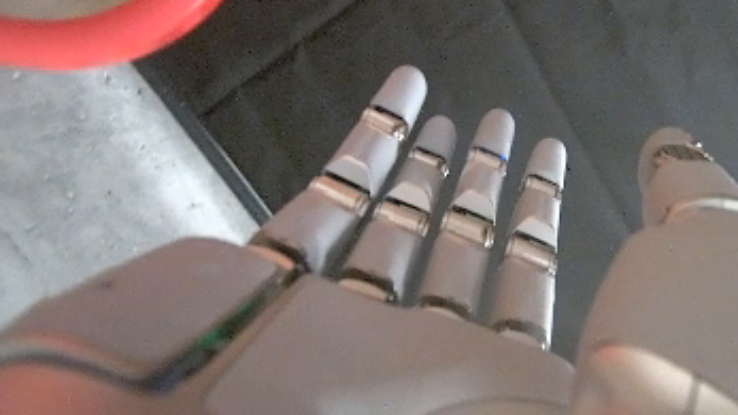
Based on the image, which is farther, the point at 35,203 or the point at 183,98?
the point at 183,98

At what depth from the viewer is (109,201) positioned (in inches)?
21.82

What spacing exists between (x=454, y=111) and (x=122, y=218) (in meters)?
0.349

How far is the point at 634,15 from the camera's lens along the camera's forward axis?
44.6 cm

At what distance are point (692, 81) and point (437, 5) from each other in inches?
11.55

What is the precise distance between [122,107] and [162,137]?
46 millimetres

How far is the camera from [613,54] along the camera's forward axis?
1.526 feet

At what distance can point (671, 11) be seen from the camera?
1.423 ft

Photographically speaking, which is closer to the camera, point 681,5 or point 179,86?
point 681,5

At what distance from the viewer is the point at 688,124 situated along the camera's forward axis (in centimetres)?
46.6

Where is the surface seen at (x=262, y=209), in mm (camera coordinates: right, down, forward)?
(-120, 2, 642)

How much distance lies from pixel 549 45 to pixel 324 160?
29.0 cm

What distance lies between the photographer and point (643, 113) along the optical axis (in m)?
0.476

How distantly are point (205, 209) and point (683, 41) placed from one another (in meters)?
0.580

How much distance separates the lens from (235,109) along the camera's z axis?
60.1cm

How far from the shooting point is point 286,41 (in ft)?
1.835

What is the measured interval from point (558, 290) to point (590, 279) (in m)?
0.044

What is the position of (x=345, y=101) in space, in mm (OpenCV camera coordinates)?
(-20, -112, 565)

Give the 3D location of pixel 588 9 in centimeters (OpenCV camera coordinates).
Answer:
(23.1, -19.6, 45.8)

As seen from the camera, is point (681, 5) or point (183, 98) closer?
point (681, 5)

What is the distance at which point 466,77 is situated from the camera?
518 millimetres
